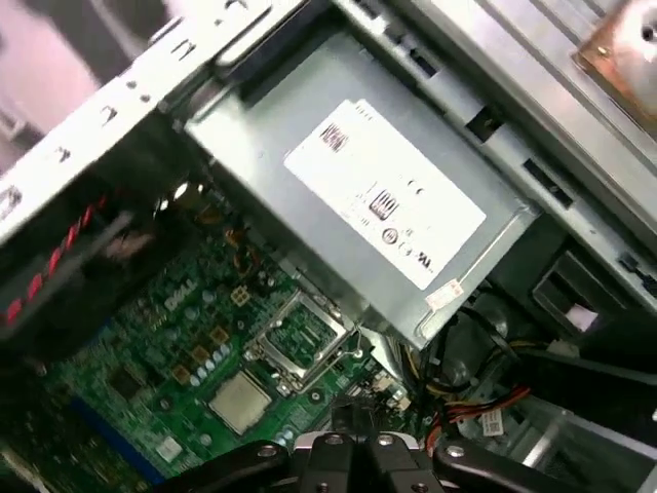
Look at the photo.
Operator: Can I get the width of the cpu @ [241, 402]?
Robot: 3.6cm.
Operator: Pick the farther one: the grey power supply @ [359, 196] or the cpu @ [241, 402].
Robot: The cpu.
Operator: Measure how far the socket @ [299, 342] and the grey power supply @ [359, 196] are from each other.
Robot: 16.2cm.
